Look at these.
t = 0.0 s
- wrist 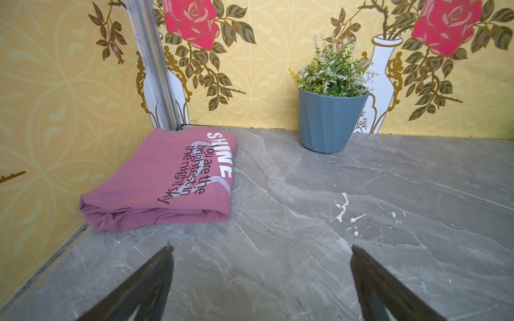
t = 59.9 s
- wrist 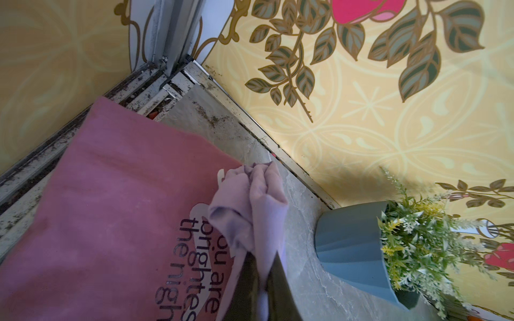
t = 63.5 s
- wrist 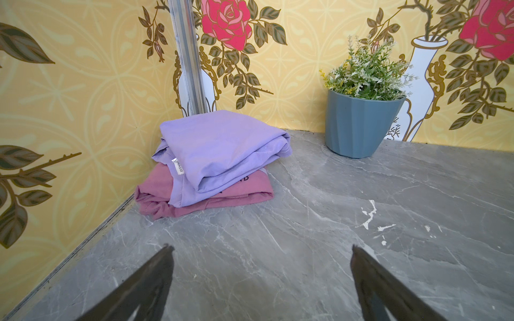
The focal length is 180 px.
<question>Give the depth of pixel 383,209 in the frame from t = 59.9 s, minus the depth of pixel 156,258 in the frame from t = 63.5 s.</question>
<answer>16.9 centimeters</answer>
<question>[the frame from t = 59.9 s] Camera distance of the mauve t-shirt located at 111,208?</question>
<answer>~15.7 centimeters</answer>
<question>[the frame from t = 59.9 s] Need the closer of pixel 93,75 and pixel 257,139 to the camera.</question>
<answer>pixel 93,75</answer>
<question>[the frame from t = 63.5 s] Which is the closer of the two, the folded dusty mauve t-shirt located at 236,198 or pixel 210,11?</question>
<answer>the folded dusty mauve t-shirt located at 236,198</answer>
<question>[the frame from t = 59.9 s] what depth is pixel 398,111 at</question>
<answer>~22.1 centimeters</answer>
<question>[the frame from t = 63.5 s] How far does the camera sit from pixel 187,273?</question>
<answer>~20.4 centimeters</answer>
